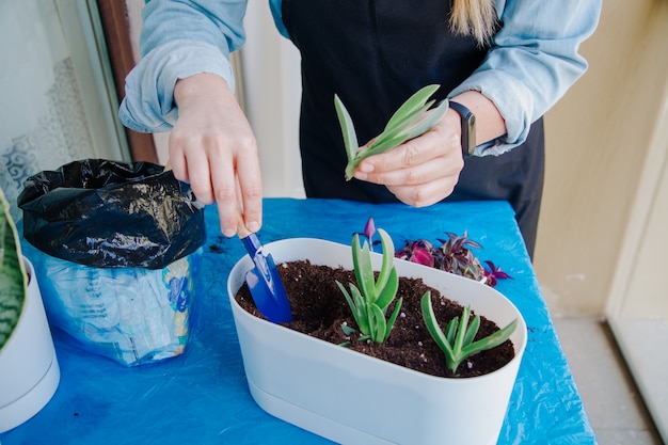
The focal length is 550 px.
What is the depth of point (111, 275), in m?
0.623
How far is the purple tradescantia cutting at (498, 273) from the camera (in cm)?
80.7
